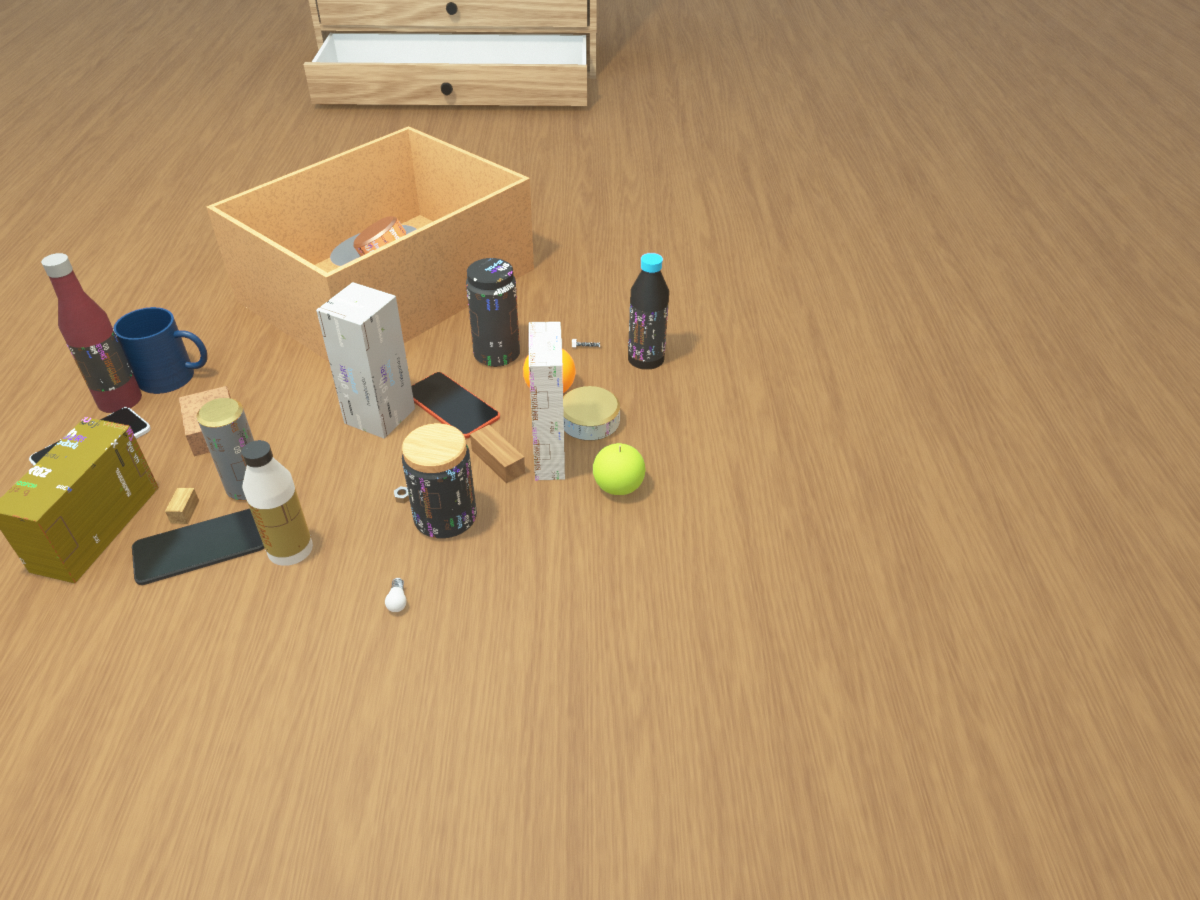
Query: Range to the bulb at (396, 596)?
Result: From the look of it, the bulb at (396, 596) is 100.1 centimeters from the camera.
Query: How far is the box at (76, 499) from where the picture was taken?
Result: Looking through the camera, the box at (76, 499) is about 101.5 centimeters away.
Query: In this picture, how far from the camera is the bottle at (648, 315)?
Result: Measured from the camera, the bottle at (648, 315) is 128.1 centimeters away.
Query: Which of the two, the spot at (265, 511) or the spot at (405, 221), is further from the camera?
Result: Of the spot at (265, 511) and the spot at (405, 221), the one sitting further away is the spot at (405, 221).
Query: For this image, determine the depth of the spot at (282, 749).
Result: Looking through the camera, the spot at (282, 749) is about 88.9 centimeters away.
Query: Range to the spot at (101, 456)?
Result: Along the camera's viewing axis, the spot at (101, 456) is 104.2 centimeters out.
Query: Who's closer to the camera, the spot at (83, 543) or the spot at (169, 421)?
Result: Out of the spot at (83, 543) and the spot at (169, 421), closest to the camera is the spot at (83, 543).
